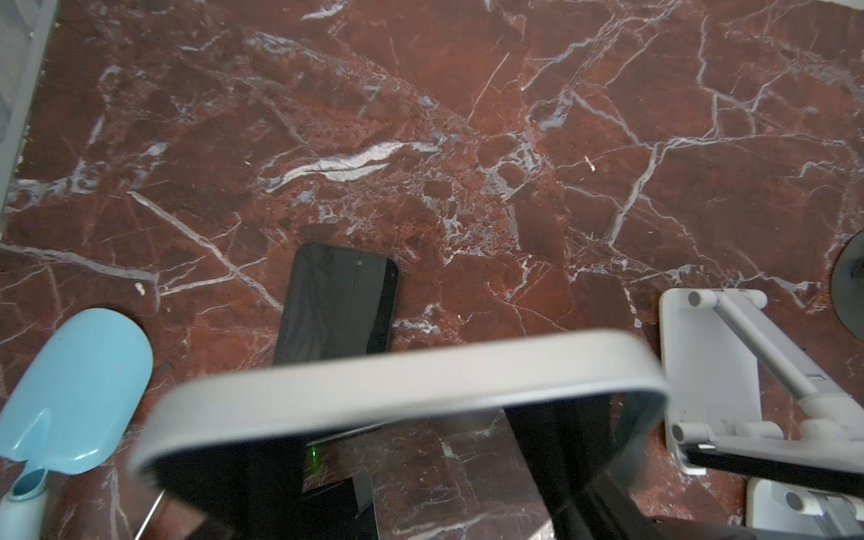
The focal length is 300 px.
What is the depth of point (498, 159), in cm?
21.9
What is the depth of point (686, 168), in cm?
22.4
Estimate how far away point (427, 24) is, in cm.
22.5
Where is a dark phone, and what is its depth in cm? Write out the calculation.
Position in the image: (340, 302)
Endpoints: (286, 302), (391, 321)
Span in pixels = √((391 − 286)² + (321 − 302)²) = 107 px
Real span ≈ 7.0 cm
Distance from the camera = focal length × real span ÷ span in pixels = 300 × 7.0 ÷ 107 = 19.6 cm
